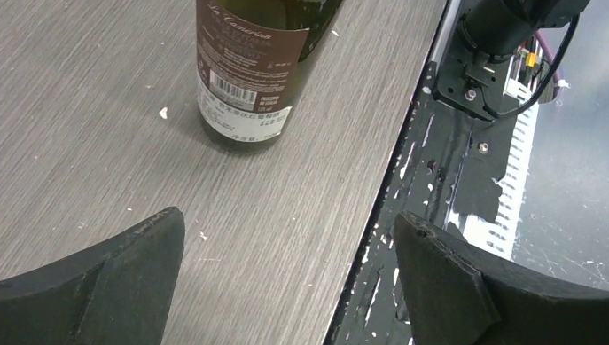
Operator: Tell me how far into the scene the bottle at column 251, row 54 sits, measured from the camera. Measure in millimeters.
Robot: That's 189 millimeters.
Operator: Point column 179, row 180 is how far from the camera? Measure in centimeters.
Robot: About 29.5 centimeters.
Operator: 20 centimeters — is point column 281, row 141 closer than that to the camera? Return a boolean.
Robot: False
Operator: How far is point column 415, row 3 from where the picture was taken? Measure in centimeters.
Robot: About 42.2 centimeters.
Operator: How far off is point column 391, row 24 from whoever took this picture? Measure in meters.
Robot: 0.403 meters or so.
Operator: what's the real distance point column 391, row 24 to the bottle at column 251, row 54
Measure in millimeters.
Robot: Around 263 millimeters.
